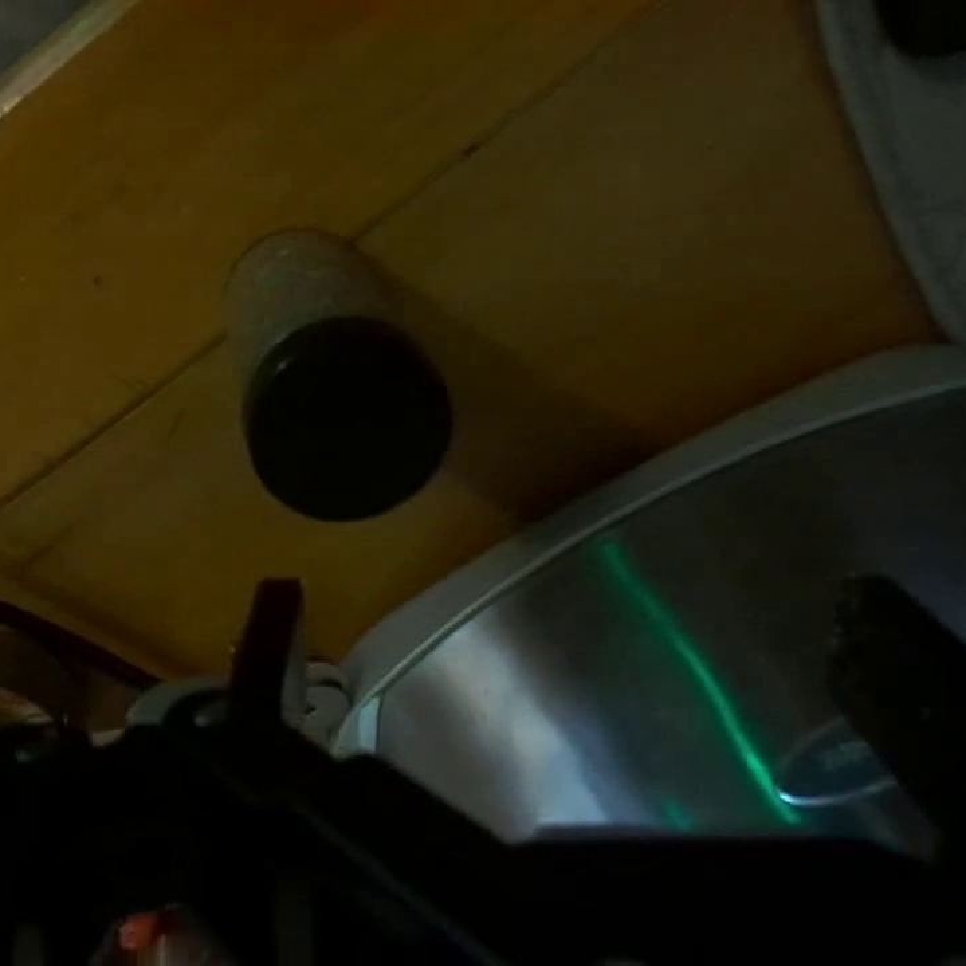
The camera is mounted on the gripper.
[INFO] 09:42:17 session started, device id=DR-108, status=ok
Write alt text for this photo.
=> A cylinder with a dark top stands on a wooden surface beside a shiny, curved metallic object.
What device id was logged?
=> The logged device id is DR-108.
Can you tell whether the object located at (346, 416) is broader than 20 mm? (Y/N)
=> Y
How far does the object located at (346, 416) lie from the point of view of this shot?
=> About 208 mm
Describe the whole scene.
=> In dim light, a greyish cylinder with a black top stands on a yellow-brown wooden surface. Next to it is a curved, shiny metallic object with a pale rim and a bright green streak across it. Dark gripper parts fill the bottom of the view.
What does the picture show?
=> It shows a dim wrist-camera view of a black-topped cylinder on wood, near a large metallic surface with a green line of light.
